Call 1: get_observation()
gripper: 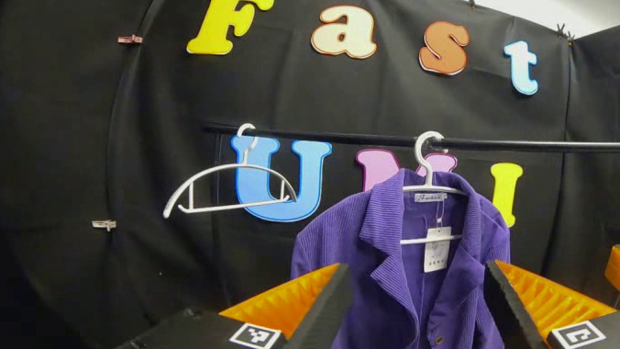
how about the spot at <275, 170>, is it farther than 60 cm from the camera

Yes

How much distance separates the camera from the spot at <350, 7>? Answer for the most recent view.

About 92.4 cm

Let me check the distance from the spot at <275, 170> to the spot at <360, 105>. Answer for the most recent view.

About 37.4 cm

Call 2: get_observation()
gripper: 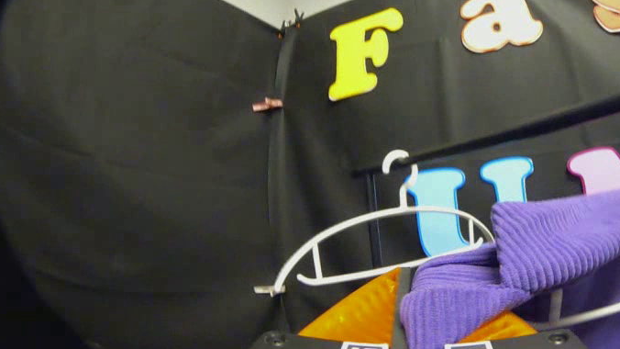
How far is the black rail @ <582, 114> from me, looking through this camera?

About 14.7 cm

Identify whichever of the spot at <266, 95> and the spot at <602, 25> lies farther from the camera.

The spot at <266, 95>

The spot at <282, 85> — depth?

About 114.0 cm

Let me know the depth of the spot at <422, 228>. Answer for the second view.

About 71.4 cm

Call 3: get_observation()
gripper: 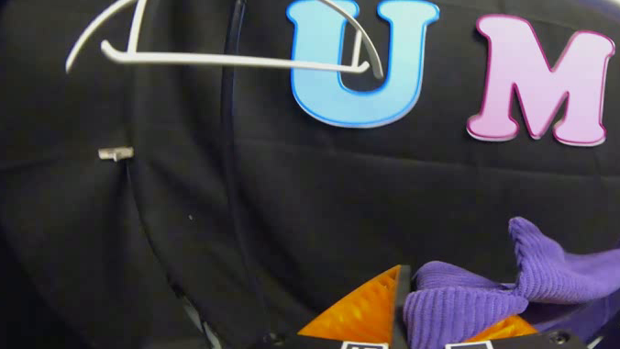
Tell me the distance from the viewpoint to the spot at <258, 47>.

About 61.7 cm

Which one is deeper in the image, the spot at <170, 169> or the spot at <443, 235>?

The spot at <170, 169>

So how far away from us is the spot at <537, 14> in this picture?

About 38.0 cm

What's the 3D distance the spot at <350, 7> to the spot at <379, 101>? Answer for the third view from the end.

About 43.2 cm

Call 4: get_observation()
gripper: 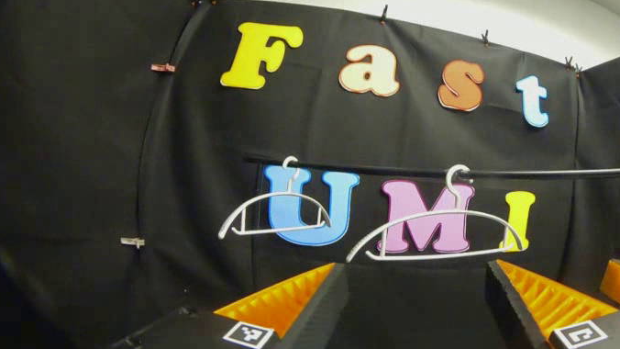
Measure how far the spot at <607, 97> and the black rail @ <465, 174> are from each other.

About 95.9 cm

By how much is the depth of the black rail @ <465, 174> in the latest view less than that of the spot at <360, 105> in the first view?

47.2 cm

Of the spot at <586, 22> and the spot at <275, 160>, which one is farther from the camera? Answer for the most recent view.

The spot at <586, 22>

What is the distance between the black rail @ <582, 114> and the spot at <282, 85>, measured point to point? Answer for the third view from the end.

About 110.2 cm

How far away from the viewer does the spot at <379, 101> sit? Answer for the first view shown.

About 93.7 cm

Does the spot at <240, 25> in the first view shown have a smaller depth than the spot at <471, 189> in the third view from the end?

No

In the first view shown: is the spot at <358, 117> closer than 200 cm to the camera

Yes

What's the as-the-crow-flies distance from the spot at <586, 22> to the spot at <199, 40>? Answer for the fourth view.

About 258.2 cm

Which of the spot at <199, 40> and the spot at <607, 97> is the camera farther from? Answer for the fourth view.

The spot at <199, 40>

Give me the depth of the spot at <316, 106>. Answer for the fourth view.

About 104.9 cm

